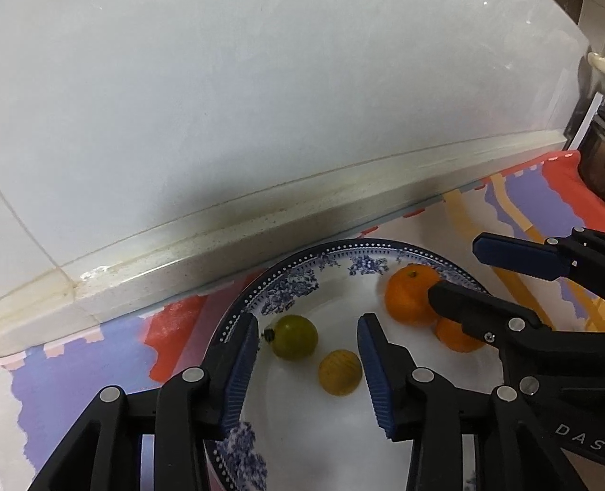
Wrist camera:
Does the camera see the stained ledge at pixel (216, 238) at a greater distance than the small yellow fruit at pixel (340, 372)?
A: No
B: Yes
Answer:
B
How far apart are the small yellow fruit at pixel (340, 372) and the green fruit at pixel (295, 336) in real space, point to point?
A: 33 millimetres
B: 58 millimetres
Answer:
A
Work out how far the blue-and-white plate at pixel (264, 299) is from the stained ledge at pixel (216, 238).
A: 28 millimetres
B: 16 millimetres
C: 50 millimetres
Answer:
C
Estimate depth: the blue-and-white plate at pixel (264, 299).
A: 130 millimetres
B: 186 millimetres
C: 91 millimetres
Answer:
B
